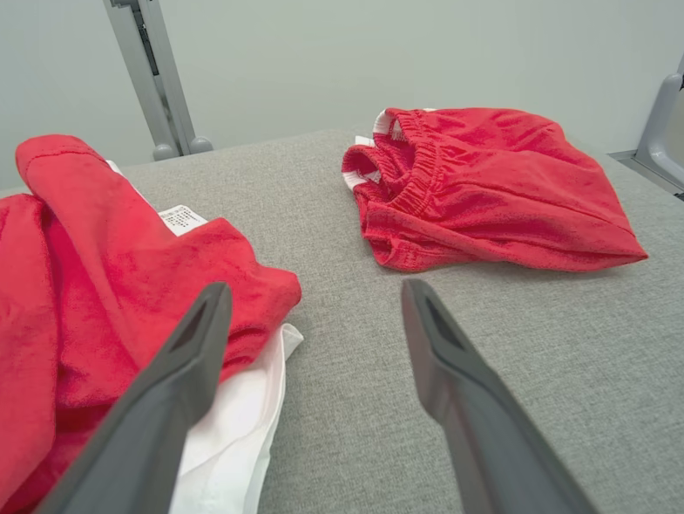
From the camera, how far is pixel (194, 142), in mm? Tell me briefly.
Maybe 774mm.
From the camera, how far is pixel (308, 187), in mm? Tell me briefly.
Maybe 351mm.
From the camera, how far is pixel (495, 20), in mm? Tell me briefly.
Maybe 767mm.
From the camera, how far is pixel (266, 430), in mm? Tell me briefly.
Maybe 165mm.
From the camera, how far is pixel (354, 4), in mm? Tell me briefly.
Maybe 704mm.
